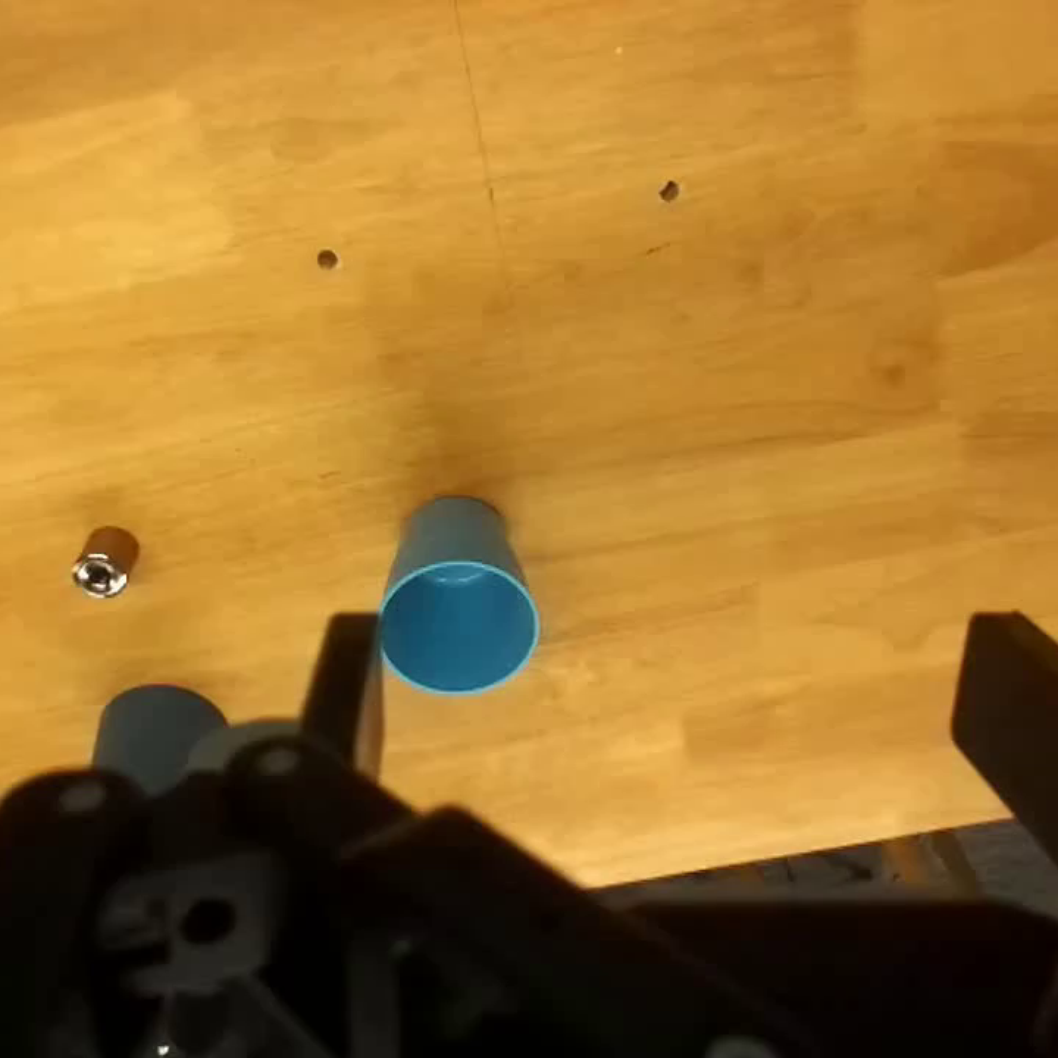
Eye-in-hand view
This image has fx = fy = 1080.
- estimated width of the cup seen at (459, 619): 2.9 in
- the cup seen at (459, 619) depth value: 22.0 in
